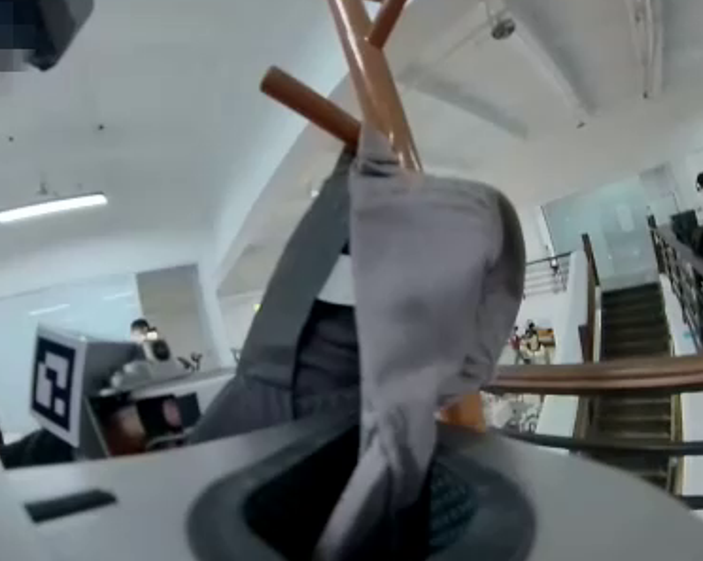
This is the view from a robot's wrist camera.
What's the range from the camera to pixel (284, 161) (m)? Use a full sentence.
Along the camera's viewing axis, pixel (284, 161) is 1.59 meters out.
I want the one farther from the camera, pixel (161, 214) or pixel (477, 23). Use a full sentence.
Of pixel (161, 214) and pixel (477, 23), the one farther from the camera is pixel (161, 214).
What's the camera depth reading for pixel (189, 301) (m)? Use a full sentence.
Pixel (189, 301) appears at a camera distance of 4.08 meters.
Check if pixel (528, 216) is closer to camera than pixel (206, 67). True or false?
false
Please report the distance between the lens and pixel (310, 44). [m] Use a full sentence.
From the look of it, pixel (310, 44) is 1.20 meters from the camera.
